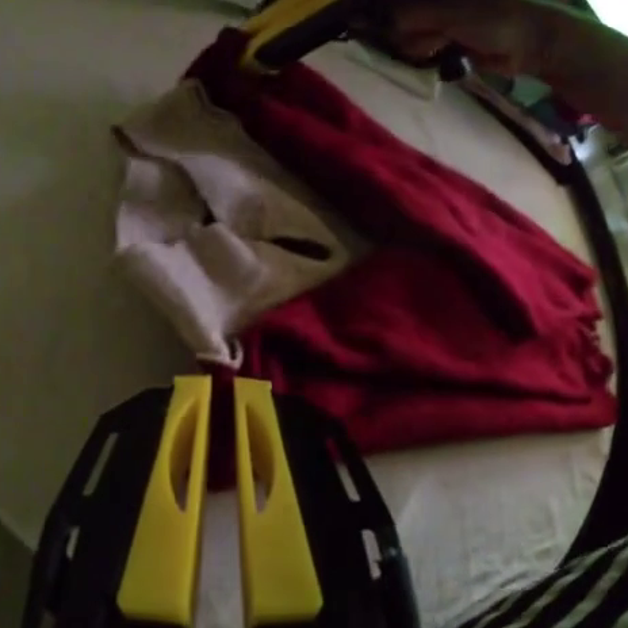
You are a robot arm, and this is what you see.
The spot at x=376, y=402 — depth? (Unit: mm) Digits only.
239
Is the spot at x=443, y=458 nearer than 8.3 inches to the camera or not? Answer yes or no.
no
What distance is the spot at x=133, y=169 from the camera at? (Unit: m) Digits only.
0.222
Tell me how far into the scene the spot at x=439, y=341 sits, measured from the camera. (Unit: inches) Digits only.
10.6
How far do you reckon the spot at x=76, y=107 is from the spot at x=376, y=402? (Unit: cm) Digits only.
29.8
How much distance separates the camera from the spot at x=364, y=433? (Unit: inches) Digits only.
9.0
